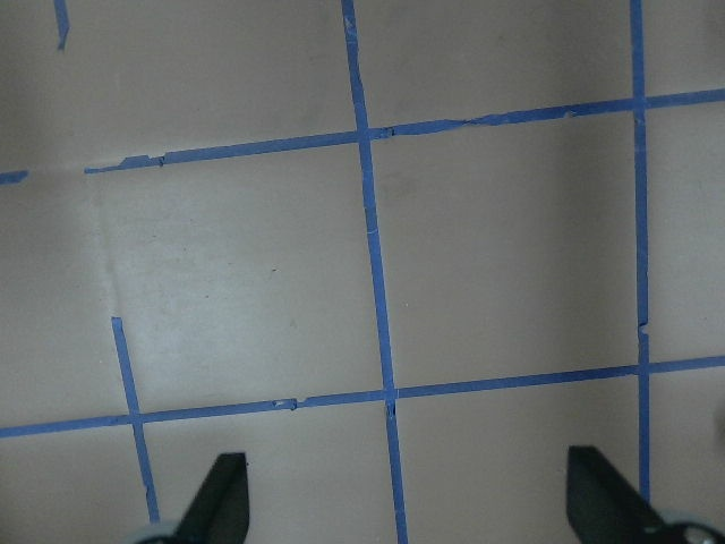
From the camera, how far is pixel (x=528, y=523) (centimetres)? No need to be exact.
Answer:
52
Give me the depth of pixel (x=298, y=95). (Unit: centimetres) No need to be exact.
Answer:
46
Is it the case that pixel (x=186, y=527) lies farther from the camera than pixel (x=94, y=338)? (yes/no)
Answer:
no
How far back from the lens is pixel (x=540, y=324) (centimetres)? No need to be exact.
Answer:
49
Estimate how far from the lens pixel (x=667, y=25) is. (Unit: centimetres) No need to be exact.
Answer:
44
